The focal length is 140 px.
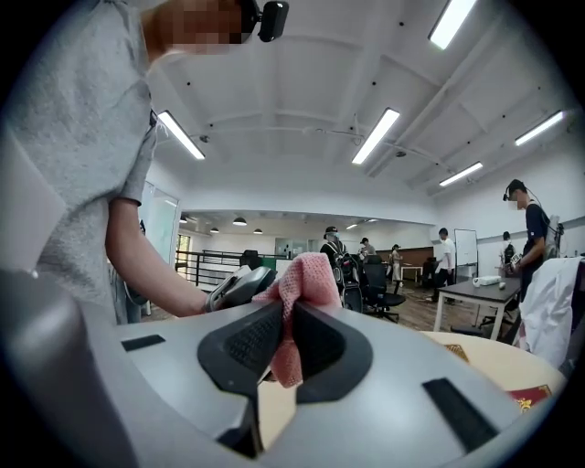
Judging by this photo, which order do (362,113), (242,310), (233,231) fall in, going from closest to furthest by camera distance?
(242,310)
(362,113)
(233,231)

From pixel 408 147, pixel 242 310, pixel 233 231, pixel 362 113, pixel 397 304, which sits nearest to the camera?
pixel 242 310

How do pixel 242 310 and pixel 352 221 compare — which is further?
pixel 352 221

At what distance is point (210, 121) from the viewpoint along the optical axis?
236.8cm

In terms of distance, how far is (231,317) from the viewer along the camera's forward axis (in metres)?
0.067

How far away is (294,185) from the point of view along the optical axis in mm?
3510

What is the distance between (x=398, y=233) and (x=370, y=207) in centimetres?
235.2

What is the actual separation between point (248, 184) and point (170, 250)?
2920 millimetres

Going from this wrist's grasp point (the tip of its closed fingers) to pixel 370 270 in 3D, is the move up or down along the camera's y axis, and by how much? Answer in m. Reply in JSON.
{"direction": "down", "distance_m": 0.641}

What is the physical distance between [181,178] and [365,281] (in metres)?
5.365

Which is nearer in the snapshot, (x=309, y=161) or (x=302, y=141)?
(x=302, y=141)

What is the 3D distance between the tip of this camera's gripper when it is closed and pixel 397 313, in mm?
2906

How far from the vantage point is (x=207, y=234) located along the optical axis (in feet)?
15.660

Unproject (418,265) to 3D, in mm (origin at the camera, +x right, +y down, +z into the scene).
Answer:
(4223, 1128, 3595)

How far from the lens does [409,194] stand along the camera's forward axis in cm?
354.3

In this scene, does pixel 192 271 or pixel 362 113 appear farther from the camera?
pixel 192 271

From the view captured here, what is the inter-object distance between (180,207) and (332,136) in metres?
4.472

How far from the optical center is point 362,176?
3570 mm

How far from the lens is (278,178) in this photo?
351.9 cm

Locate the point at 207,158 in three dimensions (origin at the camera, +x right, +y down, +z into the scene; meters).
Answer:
(-2.410, -2.108, 3.340)

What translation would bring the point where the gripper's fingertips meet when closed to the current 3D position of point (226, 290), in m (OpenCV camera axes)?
(-0.087, 0.031, 0.072)

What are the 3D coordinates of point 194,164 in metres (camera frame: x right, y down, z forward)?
(-2.939, -2.044, 3.405)

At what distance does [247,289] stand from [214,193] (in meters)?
4.118

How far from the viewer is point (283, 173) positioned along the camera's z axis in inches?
139.08

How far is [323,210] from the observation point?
3451 millimetres

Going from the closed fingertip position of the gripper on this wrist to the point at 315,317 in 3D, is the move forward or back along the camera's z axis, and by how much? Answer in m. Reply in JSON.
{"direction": "back", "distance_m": 0.028}

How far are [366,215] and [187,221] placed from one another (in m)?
6.318
